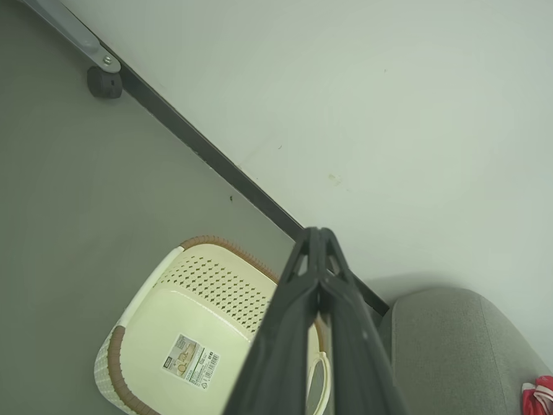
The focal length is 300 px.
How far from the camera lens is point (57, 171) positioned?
0.51m

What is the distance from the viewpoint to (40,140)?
0.51m

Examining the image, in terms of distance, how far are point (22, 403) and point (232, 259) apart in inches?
11.83

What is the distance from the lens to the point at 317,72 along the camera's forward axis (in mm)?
532

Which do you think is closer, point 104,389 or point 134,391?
point 104,389

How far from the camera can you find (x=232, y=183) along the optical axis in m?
0.73

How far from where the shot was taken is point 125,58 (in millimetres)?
631

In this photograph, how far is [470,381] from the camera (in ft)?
1.63

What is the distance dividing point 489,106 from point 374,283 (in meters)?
0.52

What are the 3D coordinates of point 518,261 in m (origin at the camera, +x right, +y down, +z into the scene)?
(0.567, 0.125, 0.617)

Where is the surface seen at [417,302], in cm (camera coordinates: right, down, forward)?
(36.2, 24.3, 71.0)

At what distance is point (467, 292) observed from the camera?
0.66 m

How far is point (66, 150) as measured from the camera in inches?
20.99

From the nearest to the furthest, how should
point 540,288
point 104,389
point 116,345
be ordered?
1. point 116,345
2. point 104,389
3. point 540,288

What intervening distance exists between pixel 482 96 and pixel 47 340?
73.6 cm

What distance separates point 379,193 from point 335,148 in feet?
0.46

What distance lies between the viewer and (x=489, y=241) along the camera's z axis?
0.61 metres

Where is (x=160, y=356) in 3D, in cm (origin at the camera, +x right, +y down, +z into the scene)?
(-17.8, 23.1, 46.9)

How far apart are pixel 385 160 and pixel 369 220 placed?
0.16m

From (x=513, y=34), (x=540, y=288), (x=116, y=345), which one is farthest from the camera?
(x=540, y=288)

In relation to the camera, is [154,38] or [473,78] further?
[154,38]

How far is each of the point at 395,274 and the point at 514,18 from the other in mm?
586
